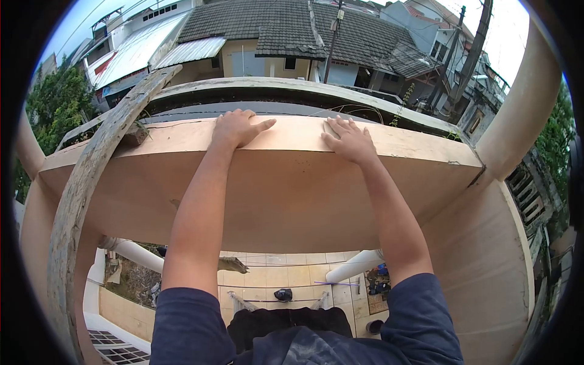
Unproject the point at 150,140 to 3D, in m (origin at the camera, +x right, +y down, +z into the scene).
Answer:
(-0.412, -0.117, 0.389)

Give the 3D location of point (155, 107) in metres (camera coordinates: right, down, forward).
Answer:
(-1.046, -0.552, 0.981)

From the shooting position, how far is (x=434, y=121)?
46.80 inches

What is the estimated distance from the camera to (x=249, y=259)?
346.4cm

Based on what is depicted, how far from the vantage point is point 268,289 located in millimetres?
2865

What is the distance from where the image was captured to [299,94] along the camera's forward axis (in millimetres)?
1086

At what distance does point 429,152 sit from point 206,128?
2.166 feet

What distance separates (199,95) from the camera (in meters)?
1.043

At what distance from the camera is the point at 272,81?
45.14 inches

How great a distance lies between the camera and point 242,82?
1109 mm

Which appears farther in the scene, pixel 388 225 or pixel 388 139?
pixel 388 139

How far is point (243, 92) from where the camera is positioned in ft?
3.533

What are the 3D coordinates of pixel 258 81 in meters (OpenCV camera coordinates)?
(-0.272, -0.705, 1.136)

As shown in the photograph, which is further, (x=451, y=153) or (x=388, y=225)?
(x=451, y=153)

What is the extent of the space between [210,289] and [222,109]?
1148 mm

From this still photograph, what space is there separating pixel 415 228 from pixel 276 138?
362mm

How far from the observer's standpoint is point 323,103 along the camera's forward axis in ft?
3.619

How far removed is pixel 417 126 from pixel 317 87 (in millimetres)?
761

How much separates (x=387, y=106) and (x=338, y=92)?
37.7cm

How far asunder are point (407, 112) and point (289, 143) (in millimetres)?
1153
